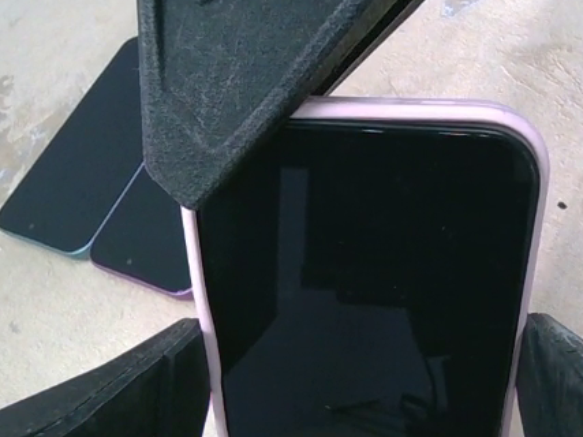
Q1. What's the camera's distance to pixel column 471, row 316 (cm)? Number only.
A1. 12.0

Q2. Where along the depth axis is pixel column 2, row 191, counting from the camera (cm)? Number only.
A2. 38.1

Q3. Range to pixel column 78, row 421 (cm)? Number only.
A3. 8.8

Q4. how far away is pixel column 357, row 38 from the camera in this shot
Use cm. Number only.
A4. 10.4

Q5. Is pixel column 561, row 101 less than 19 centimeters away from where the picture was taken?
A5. no

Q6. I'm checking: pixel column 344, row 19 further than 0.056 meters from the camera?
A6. yes

